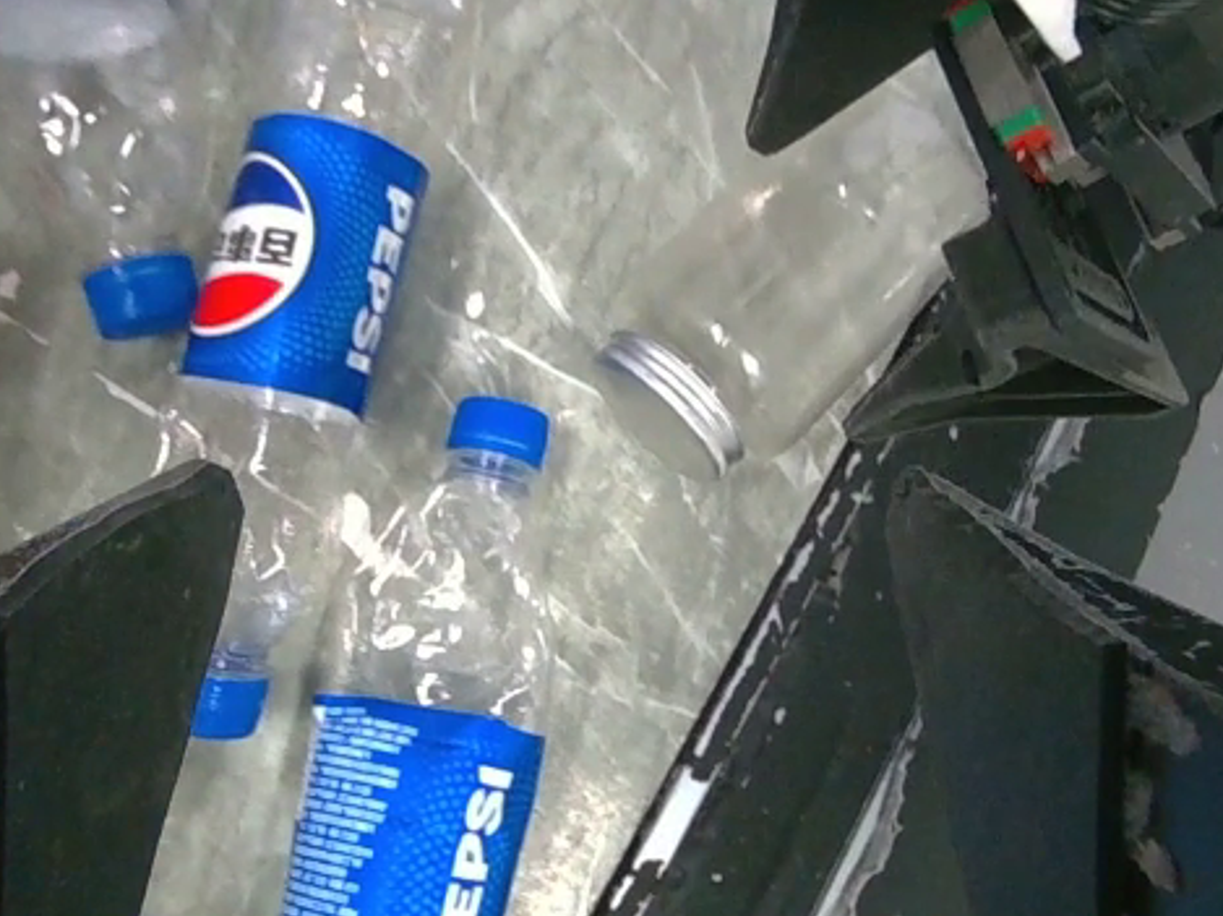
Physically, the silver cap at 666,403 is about 2.2 inches in length.
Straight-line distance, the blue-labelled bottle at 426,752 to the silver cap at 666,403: 4.8 inches.
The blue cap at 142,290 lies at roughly 12.4 inches from the camera.
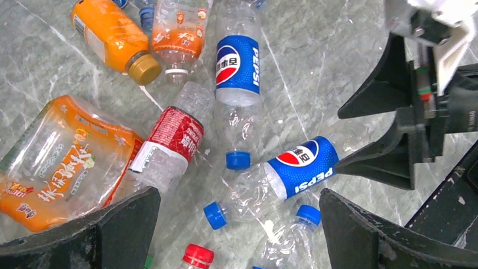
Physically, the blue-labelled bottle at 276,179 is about 6.7 inches in length.
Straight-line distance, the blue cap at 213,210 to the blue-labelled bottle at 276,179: 3.2 inches.
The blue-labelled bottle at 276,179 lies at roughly 12.8 inches from the camera.
